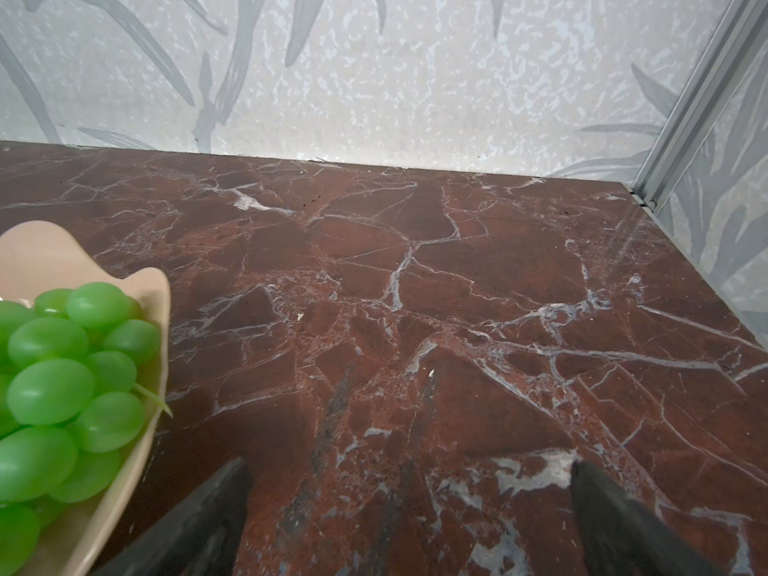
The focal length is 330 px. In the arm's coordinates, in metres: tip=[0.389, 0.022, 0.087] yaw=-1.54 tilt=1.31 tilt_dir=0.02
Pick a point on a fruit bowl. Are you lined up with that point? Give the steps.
Fruit bowl: pixel (34, 260)
Where the gripper would land if lowered vertically: (394, 547)
Gap right in the image ≈ -0.205 m
Gap up in the image ≈ 0.110 m
Image right, in the arm's axes = (cos(yaw), sin(yaw)) = (cos(-1.54), sin(-1.54)) = (0.031, -1.000)
Image up, in the arm's axes = (-sin(yaw), cos(yaw)) = (1.000, 0.031)
Move = gap right × image right + gap up × image up = -0.205 × (0.031, -1.000) + 0.110 × (1.000, 0.031) = (0.104, 0.208) m
Target = tip + move = (0.389, 0.022) + (0.104, 0.208) = (0.493, 0.230) m
Distance to move = √(0.104² + 0.208²) = 0.233 m
Lined up (within 0.02 m)? 0.233 ≥ 0.02, so no
